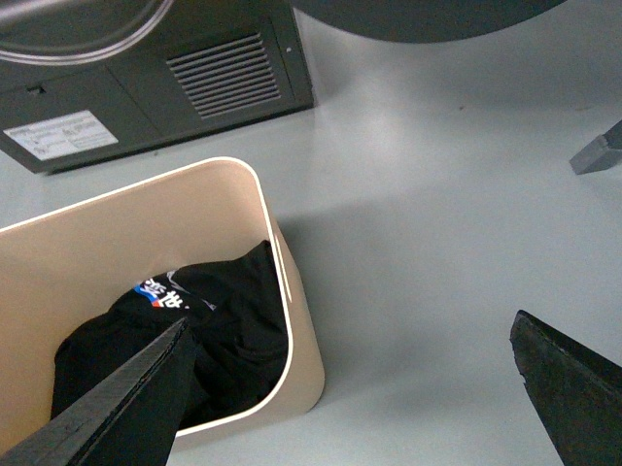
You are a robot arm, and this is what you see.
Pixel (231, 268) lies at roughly 50.8 centimetres from the camera.
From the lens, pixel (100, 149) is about 68.6 centimetres away.
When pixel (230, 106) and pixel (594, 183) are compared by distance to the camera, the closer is pixel (594, 183).
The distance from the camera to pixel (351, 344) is 48.7 centimetres.
